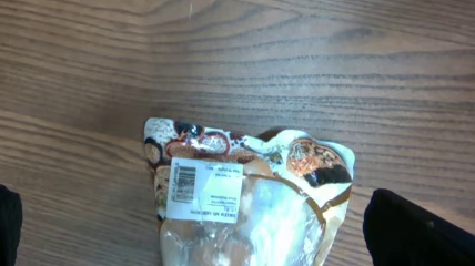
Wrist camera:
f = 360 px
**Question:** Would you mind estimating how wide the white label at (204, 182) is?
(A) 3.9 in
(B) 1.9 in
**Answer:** (B)

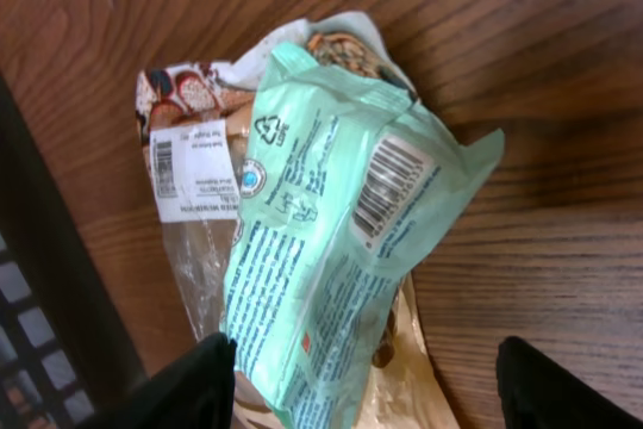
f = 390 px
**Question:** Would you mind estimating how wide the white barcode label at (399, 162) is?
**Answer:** 0.5 in

